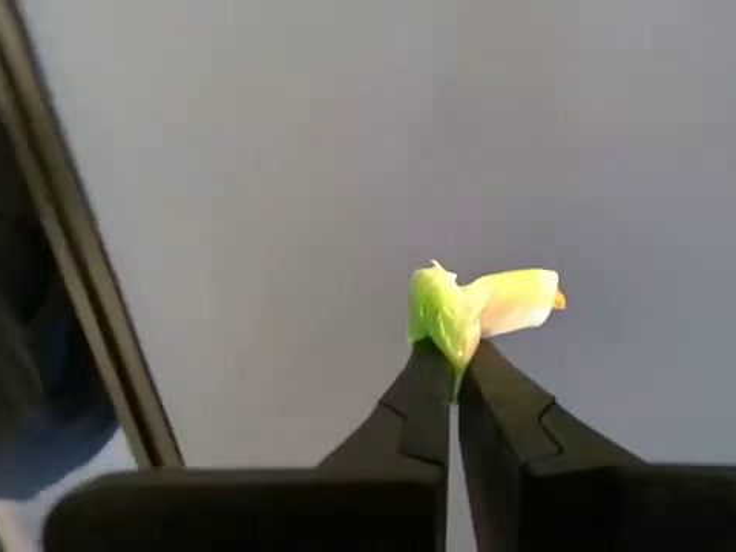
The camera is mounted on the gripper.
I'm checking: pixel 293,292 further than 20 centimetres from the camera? no
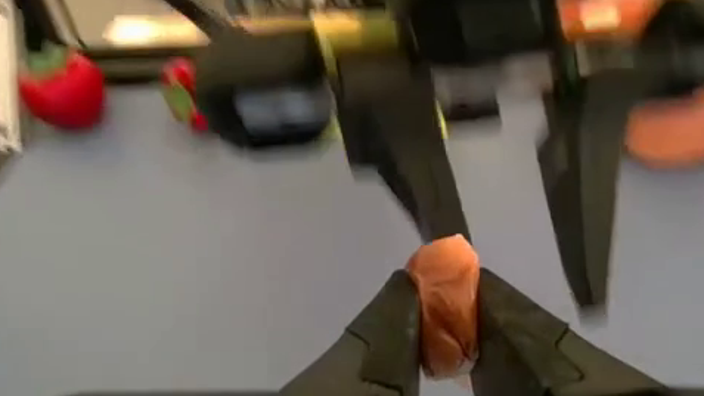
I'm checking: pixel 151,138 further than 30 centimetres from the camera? yes
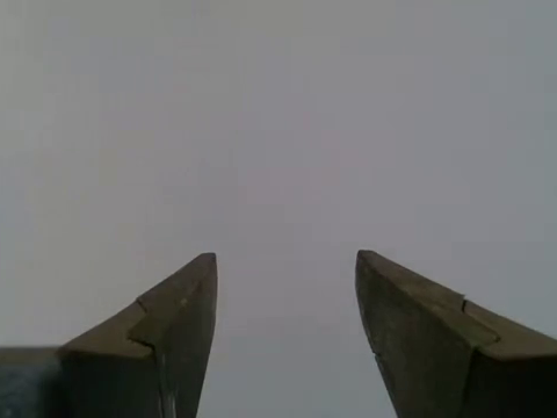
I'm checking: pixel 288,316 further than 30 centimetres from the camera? no
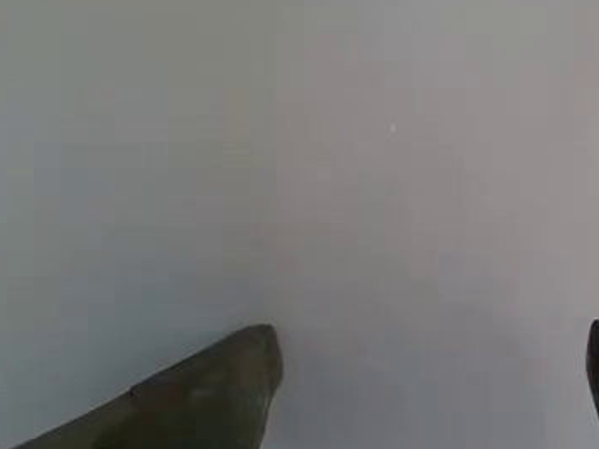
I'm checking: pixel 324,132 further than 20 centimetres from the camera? no
